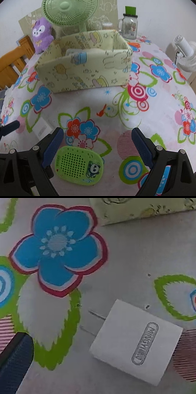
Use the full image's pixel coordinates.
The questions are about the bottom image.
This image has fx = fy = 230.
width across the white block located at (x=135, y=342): 4.6 cm
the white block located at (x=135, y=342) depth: 12.7 cm
